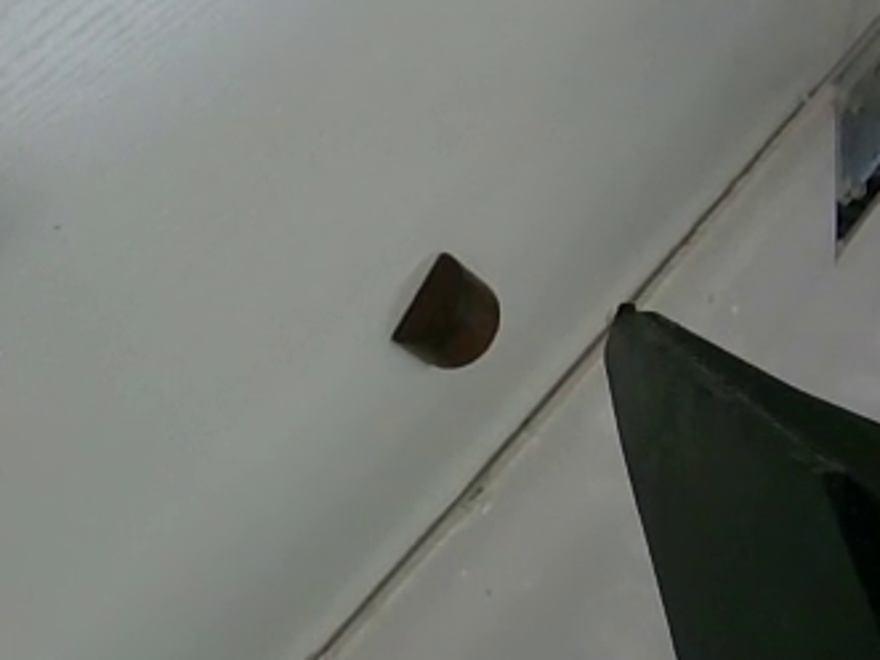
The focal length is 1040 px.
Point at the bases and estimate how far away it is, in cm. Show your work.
Pixel: (447, 312)
Edge pixels: (427, 364), (476, 278)
Apparent span = sqrt((476 - 427)^2 + (364 - 278)^2) = 99 px
Real span ≈ 3.4 cm
Depth = focal length * real span / apparent span = 1040 * 3.4 / 99 = 35.7 cm
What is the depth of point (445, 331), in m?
0.357
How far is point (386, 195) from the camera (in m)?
0.331
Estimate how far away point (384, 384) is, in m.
0.361
